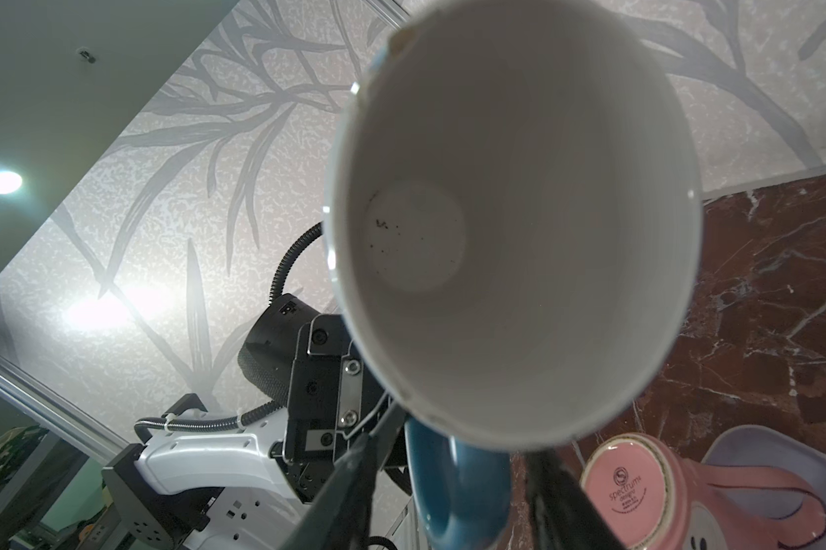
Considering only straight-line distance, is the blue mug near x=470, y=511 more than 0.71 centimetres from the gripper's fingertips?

yes

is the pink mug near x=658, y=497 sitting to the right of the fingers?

yes

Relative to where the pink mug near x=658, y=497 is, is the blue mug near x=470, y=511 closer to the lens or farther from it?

closer

